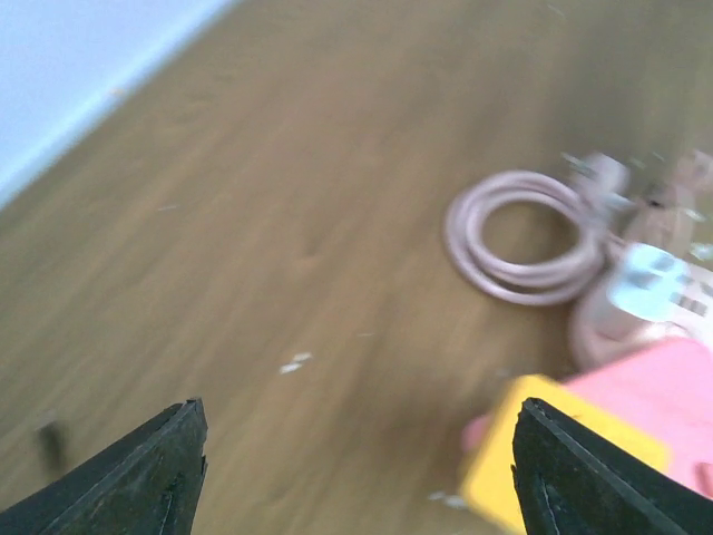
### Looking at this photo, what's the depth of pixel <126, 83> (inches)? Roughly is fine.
16 in.

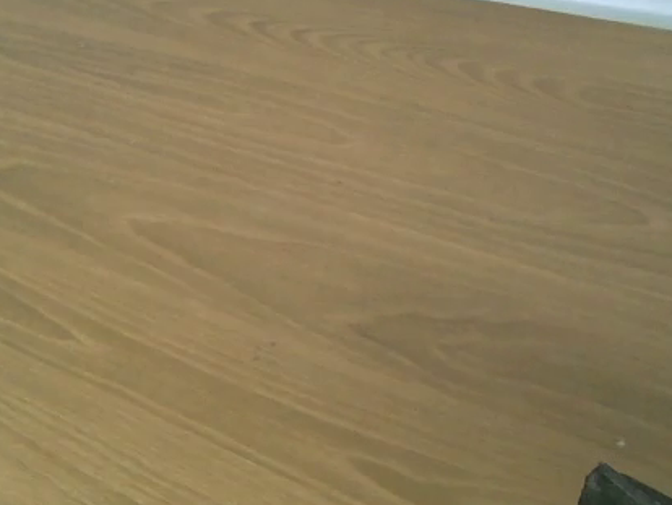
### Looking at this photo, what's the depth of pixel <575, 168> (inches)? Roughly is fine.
13 in.

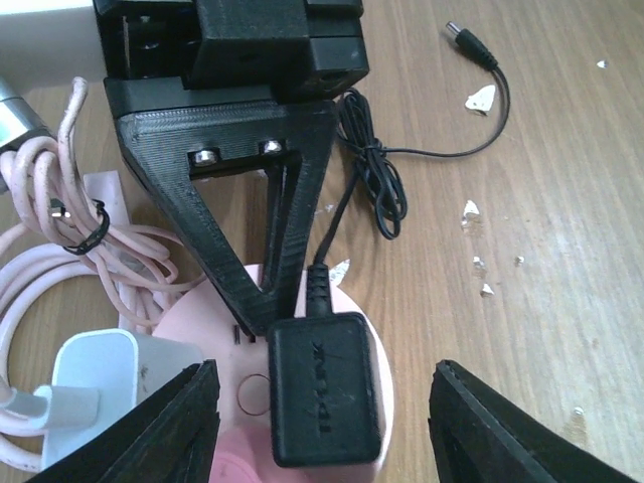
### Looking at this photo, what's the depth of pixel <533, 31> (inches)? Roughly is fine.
8 in.

